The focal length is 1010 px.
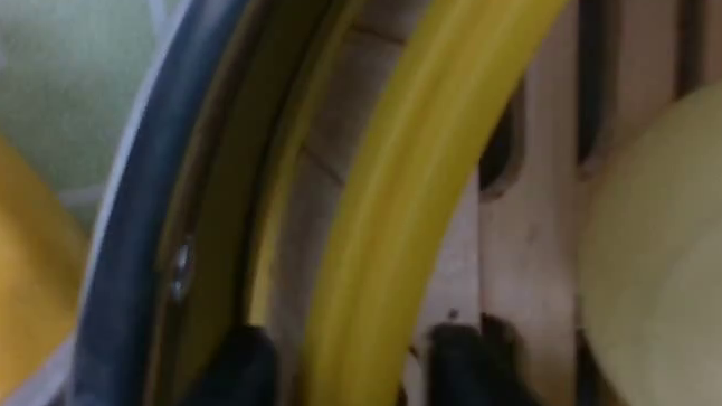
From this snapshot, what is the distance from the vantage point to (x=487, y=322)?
0.485 ft

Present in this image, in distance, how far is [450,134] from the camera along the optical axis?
0.094 meters

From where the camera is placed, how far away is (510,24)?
9.2cm

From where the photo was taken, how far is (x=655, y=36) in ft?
0.466

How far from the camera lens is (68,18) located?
0.170 meters

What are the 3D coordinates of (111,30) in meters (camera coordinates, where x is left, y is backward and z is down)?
(0.043, -0.171, -0.030)

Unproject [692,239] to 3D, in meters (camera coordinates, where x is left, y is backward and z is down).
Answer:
(-0.042, -0.129, 0.005)

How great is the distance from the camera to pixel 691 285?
0.417 feet

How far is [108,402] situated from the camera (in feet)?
0.344

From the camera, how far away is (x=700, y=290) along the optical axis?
12.7cm

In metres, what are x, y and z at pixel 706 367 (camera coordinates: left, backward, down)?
(-0.042, -0.127, 0.020)

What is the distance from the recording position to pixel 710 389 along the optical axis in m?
0.128
